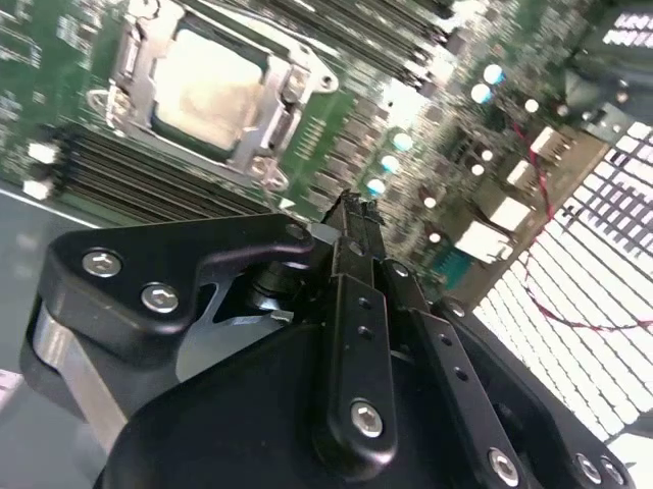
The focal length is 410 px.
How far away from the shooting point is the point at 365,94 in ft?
0.628

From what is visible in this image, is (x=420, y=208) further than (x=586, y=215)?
Yes

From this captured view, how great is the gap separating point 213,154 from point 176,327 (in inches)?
5.85

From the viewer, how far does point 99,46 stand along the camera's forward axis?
7.05 inches

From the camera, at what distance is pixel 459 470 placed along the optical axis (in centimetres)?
6.4

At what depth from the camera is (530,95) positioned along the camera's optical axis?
0.628 feet

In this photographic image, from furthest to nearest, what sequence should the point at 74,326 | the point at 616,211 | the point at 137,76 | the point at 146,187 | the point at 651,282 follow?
1. the point at 146,187
2. the point at 137,76
3. the point at 616,211
4. the point at 651,282
5. the point at 74,326

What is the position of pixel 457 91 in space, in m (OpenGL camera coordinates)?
(0.063, 0.072, -0.191)

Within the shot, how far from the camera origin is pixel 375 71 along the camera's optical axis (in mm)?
186

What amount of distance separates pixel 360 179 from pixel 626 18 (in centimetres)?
13.0

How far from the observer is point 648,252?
139 millimetres

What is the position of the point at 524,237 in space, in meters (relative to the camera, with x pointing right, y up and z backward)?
(0.097, 0.002, -0.195)

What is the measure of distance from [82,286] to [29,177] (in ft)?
0.556

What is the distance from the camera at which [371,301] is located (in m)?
0.094

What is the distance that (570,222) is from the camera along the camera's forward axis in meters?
0.175

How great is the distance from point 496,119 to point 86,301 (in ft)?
0.634

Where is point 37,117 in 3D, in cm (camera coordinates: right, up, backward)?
(-14.0, 6.1, -19.4)

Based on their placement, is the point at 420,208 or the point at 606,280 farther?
the point at 420,208

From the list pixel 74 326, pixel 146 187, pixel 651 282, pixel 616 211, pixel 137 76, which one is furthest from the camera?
pixel 146 187

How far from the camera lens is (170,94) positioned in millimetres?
183

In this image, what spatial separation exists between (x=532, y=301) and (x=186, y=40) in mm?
189

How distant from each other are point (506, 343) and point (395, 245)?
80 mm

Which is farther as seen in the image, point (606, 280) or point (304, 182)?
point (304, 182)
